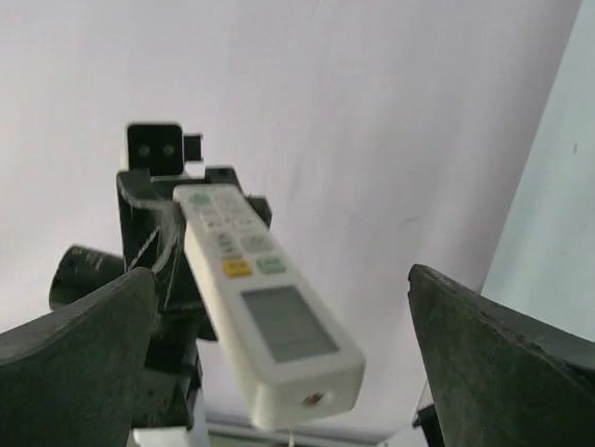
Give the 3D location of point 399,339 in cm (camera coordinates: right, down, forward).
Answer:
(17.6, 19.8, 77.4)

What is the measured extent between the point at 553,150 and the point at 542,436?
604 millimetres

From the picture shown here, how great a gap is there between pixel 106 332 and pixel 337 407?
67 mm

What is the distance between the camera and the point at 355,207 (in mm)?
706

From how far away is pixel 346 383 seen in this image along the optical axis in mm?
125

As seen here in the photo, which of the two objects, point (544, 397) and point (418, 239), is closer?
point (544, 397)

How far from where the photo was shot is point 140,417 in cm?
36.9

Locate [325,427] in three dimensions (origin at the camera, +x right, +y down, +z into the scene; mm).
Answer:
(49, 370, 810)

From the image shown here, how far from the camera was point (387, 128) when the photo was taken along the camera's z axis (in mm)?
678

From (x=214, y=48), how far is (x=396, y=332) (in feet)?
1.77

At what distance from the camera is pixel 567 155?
562mm

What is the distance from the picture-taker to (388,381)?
31.28 inches

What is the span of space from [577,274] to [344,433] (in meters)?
0.51

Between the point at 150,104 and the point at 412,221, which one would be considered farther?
the point at 412,221

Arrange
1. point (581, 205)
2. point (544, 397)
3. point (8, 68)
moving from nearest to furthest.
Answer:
point (544, 397), point (581, 205), point (8, 68)

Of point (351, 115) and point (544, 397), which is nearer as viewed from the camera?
point (544, 397)

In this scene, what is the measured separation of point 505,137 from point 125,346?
0.70m

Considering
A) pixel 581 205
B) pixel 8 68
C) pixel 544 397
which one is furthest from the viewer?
pixel 8 68

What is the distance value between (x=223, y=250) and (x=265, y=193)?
1.691ft

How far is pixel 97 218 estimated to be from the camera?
67.5 cm

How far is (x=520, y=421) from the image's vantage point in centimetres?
8.0

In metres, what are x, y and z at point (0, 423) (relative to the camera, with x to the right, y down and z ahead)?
(-0.045, 0.030, 0.066)

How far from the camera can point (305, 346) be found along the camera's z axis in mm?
129
